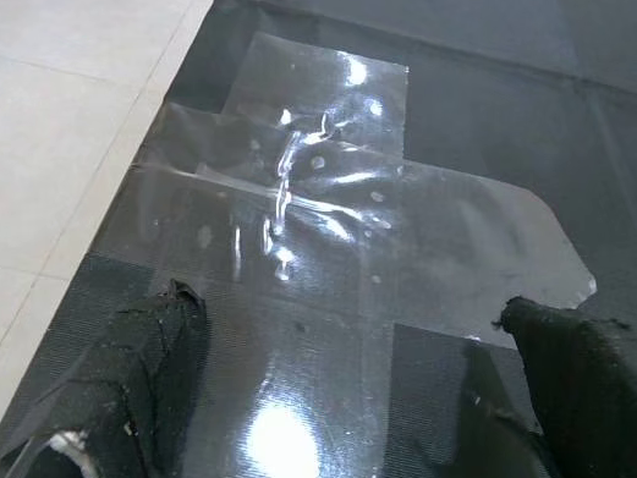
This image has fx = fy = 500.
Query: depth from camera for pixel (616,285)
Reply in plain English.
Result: From where the picture was taken, pixel (616,285) is about 143 mm away.
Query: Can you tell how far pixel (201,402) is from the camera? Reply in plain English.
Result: The estimated depth of pixel (201,402) from the camera is 101 mm.
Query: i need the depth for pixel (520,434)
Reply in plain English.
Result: Pixel (520,434) appears at a camera distance of 107 mm.
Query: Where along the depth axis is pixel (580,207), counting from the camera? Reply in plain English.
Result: Relative to the camera, pixel (580,207) sits at a depth of 160 mm.
